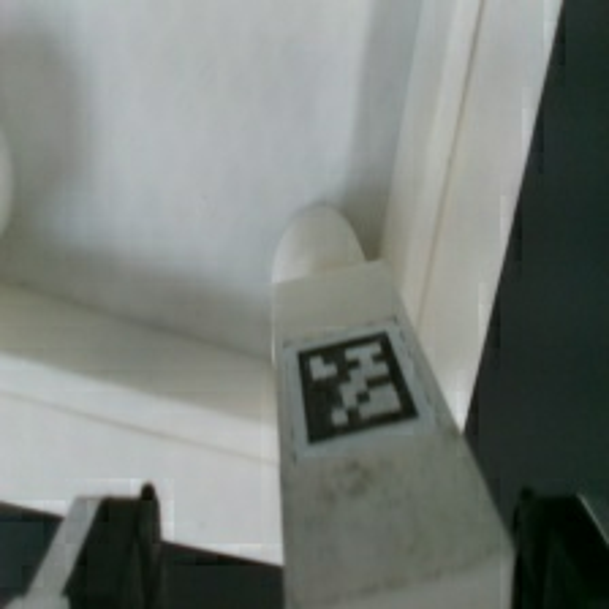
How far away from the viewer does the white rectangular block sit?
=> about 2.6 inches
